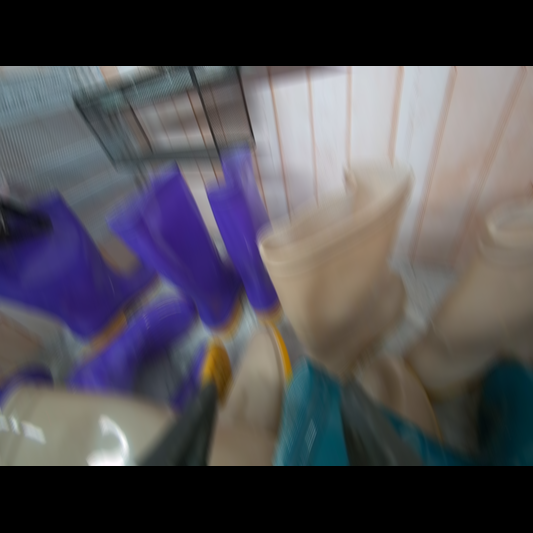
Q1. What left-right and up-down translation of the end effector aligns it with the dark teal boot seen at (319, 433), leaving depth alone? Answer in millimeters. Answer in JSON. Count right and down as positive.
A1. {"right_mm": 26, "down_mm": 77}

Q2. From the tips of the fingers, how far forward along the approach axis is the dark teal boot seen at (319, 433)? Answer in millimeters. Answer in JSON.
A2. {"answer_mm": 26}

